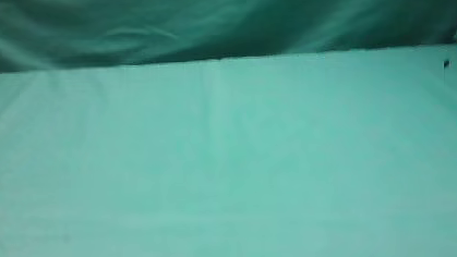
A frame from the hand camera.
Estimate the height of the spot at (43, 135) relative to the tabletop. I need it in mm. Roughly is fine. 0 mm
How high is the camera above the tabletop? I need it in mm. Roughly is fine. 234 mm
